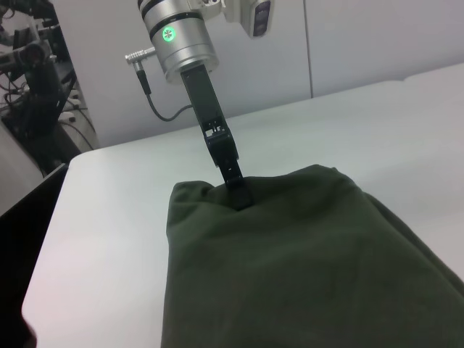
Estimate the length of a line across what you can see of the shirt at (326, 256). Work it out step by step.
Physical span ≈ 22.5 cm
Edges: (169, 256), (436, 256)
Span in pixels = 436 − 169 = 267 px
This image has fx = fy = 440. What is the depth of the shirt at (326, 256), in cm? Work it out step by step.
Depth = focal length × physical span ÷ span in pixels = 440 × 22.5 ÷ 267 = 37.1 cm
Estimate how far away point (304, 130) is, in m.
0.656
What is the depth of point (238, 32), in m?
0.733
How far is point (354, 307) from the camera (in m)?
0.321
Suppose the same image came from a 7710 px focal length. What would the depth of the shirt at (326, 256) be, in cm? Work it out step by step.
Depth = focal length × physical span ÷ span in pixels = 7710 × 22.5 ÷ 267 = 649.7 cm
